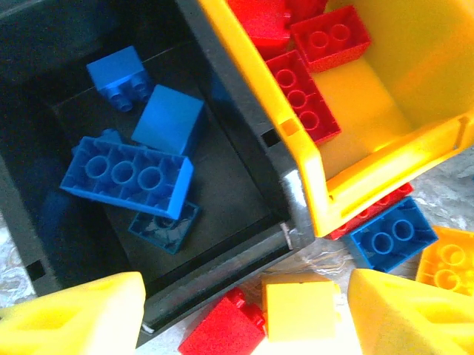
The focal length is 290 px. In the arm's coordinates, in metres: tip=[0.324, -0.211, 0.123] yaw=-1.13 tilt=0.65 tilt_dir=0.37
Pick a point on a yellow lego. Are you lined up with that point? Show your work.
Yellow lego: at (300, 312)
Spot straight below the gripper: (238, 267)
Gap right in the picture ≈ 0.035 m
Gap up in the picture ≈ -0.025 m
Picture right, in the arm's axes = (cos(yaw), sin(yaw)) = (cos(-1.13), sin(-1.13)) = (0.427, -0.904)
Picture up, in the arm's axes = (-sin(yaw), cos(yaw)) = (0.904, 0.427)
Move = gap right * picture right + gap up * picture up = 0.035 * (0.427, -0.904) + (-0.025) * (0.904, 0.427) = (-0.008, -0.042) m
New position = tip + move = (0.324, -0.211) + (-0.008, -0.042) = (0.316, -0.253) m
Distance to move = sqrt((-0.008)^2 + (-0.042)^2) = 0.043 m
Lined up (within 0.02 m)? 0.043 >= 0.02, so no
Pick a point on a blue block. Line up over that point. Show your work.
Blue block: at (401, 232)
Spot straight below the gripper: (238, 267)
Gap right in the picture ≈ 0.105 m
Gap up in the picture ≈ 0.019 m
Picture right, in the arm's axes = (cos(yaw), sin(yaw)) = (cos(-1.13), sin(-1.13)) = (0.427, -0.904)
Picture up, in the arm's axes = (-sin(yaw), cos(yaw)) = (0.904, 0.427)
Move = gap right * picture right + gap up * picture up = 0.105 * (0.427, -0.904) + 0.019 * (0.904, 0.427) = (0.062, -0.087) m
New position = tip + move = (0.324, -0.211) + (0.062, -0.087) = (0.386, -0.298) m
Distance to move = sqrt(0.062^2 + (-0.087)^2) = 0.107 m
Already lined up (within 0.02 m)? 0.107 >= 0.02, so no
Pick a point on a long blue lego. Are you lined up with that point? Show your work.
Long blue lego: at (142, 179)
Spot straight below the gripper: (238, 267)
Gap right in the picture ≈ -0.052 m
Gap up in the picture ≈ 0.047 m
Picture right, in the arm's axes = (cos(yaw), sin(yaw)) = (cos(-1.13), sin(-1.13)) = (0.427, -0.904)
Picture up, in the arm's axes = (-sin(yaw), cos(yaw)) = (0.904, 0.427)
Move = gap right * picture right + gap up * picture up = -0.052 * (0.427, -0.904) + 0.047 * (0.904, 0.427) = (0.020, 0.067) m
New position = tip + move = (0.324, -0.211) + (0.020, 0.067) = (0.344, -0.144) m
Distance to move = sqrt(0.020^2 + 0.067^2) = 0.070 m
Lined up (within 0.02 m)? 0.070 >= 0.02, so no
